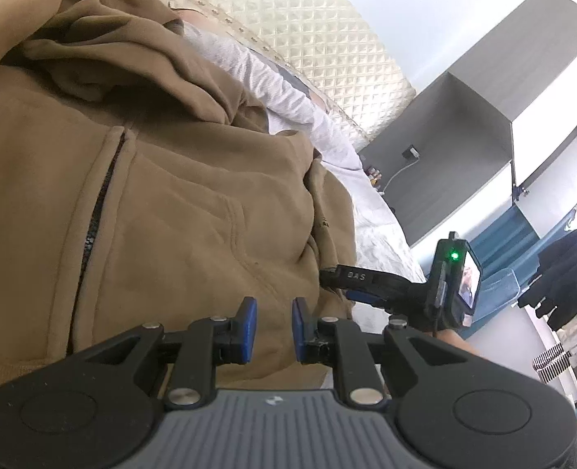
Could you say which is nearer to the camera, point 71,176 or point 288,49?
point 71,176

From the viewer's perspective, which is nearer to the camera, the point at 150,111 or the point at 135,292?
the point at 135,292

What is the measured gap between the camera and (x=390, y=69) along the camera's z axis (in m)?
1.199

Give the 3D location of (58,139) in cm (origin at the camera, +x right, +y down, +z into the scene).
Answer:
(-16.3, -6.8, 17.0)

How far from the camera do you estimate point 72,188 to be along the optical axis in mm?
159

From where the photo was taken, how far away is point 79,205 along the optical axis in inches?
6.12

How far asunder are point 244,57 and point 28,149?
0.537 m

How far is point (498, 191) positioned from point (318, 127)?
1481 millimetres

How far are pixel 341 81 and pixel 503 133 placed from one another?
0.903m

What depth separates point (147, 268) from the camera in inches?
6.84

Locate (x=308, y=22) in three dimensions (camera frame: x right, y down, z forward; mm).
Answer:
(74, -735, 904)

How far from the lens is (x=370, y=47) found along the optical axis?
1075 mm

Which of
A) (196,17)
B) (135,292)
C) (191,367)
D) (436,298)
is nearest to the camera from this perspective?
(191,367)

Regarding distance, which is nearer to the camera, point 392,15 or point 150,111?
point 150,111

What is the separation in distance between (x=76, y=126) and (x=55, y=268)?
12.6cm

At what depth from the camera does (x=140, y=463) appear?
0.038 metres

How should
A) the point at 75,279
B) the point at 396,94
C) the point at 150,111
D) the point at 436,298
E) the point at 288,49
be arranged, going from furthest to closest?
the point at 396,94 > the point at 288,49 > the point at 150,111 > the point at 436,298 > the point at 75,279

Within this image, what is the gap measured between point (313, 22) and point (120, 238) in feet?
3.504

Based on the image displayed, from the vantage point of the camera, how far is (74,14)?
0.579ft

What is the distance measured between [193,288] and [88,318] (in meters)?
0.073

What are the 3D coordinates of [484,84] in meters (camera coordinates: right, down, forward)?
(0.992, -0.755, 1.207)

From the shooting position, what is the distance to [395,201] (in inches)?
69.80

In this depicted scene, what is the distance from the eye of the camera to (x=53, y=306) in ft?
0.393
